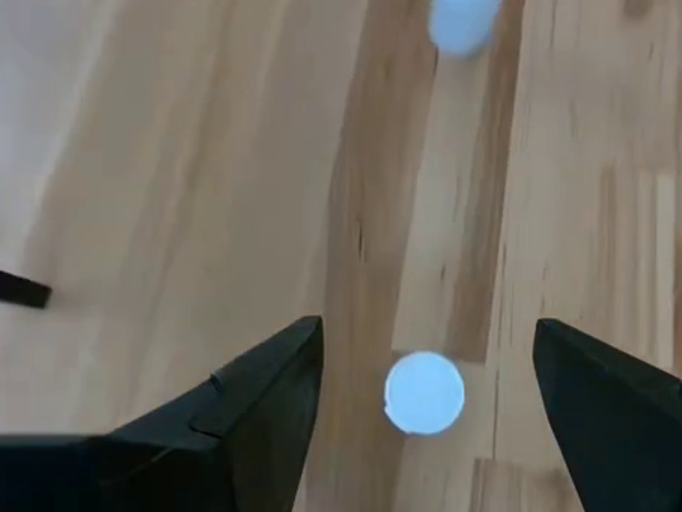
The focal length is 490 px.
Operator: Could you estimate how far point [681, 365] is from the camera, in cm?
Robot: About 21.1 cm from the camera.
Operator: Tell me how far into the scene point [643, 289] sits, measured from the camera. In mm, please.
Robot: Estimated at 221 mm.
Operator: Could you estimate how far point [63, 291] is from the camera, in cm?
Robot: It's about 23.7 cm away.
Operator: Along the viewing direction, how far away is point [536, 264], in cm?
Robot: Depth: 22.7 cm.
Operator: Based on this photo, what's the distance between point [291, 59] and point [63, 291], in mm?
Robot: My estimate is 159 mm.
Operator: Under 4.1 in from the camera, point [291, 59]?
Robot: No.
